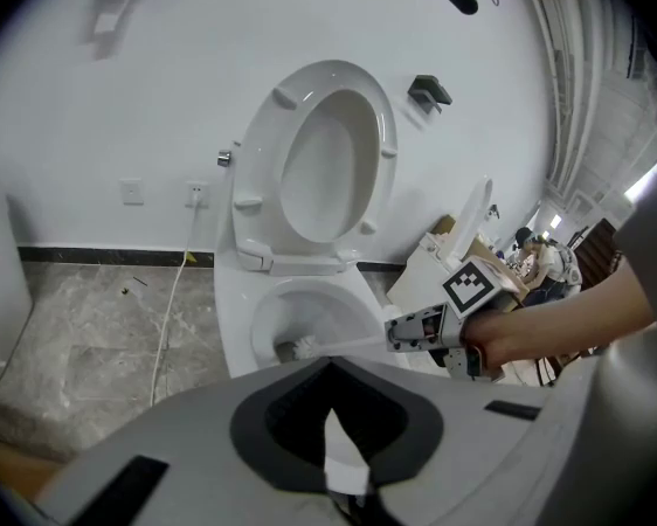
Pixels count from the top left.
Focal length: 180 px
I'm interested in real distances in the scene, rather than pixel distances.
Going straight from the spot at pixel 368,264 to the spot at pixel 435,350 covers 39.3 inches.
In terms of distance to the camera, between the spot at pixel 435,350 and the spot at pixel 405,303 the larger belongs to the spot at pixel 405,303.
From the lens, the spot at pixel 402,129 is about 24.9 inches away.
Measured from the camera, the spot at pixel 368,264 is 47.9 inches away.
